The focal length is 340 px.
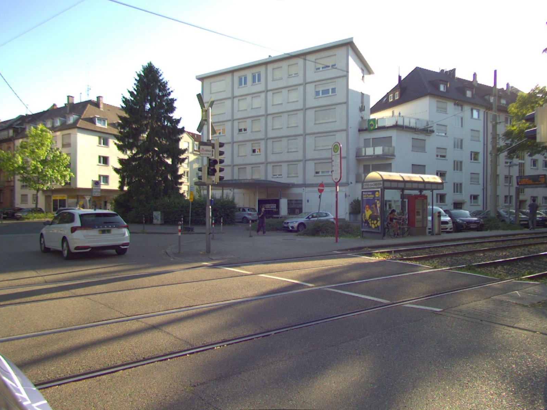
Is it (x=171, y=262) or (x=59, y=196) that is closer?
(x=171, y=262)

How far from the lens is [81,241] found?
961cm

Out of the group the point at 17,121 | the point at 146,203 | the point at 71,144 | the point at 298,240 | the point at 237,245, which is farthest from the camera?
the point at 17,121

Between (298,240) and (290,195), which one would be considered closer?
(298,240)

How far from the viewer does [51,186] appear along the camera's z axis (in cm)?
5137

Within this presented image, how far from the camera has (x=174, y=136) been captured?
108 feet

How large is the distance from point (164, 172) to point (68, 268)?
2362cm

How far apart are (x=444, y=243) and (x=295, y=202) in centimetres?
2660

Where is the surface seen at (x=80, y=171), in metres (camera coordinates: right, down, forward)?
(-27.05, -4.57, 48.57)

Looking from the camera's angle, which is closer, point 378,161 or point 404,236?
point 404,236

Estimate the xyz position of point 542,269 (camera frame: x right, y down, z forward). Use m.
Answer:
(7.67, 1.78, 9.55)

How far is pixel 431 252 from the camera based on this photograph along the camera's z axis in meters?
12.7

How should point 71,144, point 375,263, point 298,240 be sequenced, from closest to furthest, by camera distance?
point 375,263, point 298,240, point 71,144

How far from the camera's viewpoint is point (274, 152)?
41752 mm

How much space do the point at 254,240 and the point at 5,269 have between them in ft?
33.2

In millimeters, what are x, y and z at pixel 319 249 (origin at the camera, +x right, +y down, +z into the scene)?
(1605, 1514, 11778)

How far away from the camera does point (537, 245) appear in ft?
46.5

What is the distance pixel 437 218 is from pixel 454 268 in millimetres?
9725

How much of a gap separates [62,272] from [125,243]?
2.29m

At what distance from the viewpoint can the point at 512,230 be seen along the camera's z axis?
20.3 m

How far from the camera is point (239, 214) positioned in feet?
113

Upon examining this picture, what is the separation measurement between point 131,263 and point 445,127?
42383mm

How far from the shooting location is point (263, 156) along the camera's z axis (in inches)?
1668
